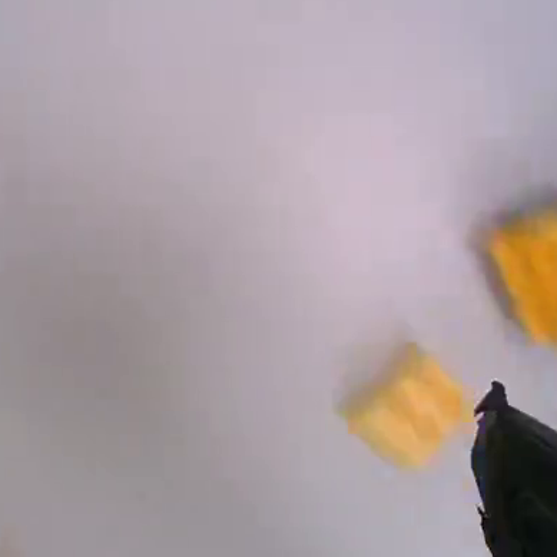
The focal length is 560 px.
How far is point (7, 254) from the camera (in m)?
0.281
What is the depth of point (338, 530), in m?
0.271
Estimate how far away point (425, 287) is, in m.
0.262
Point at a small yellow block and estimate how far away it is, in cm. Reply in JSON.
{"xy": [408, 413], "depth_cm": 26.5}
